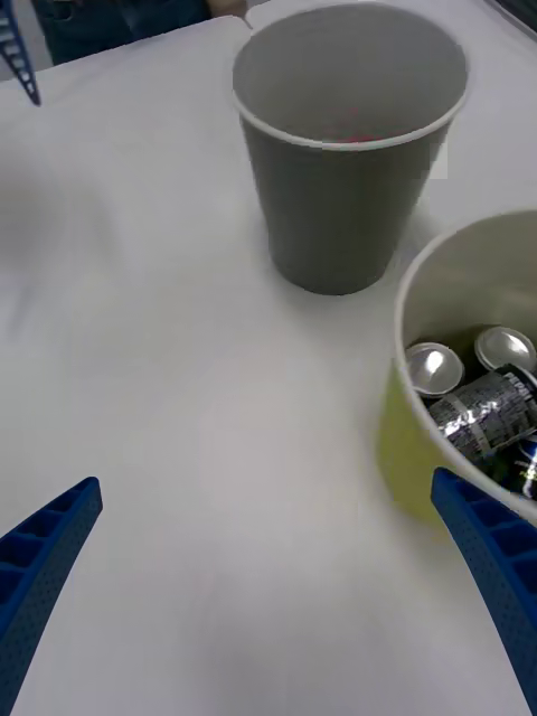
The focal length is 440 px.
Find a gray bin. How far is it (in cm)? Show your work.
Position in the image: (336, 214)
Opposite edges: (234, 94), (425, 181)
Span in pixels = √((425 - 234)² + (181 - 94)²) = 210 px
Actual span ≈ 18.7 cm
Depth = focal length × actual span / span in pixels = 440 × 18.7 / 210 = 39.2 cm
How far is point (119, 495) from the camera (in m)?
0.44
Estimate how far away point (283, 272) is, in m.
0.54
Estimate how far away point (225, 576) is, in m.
0.40
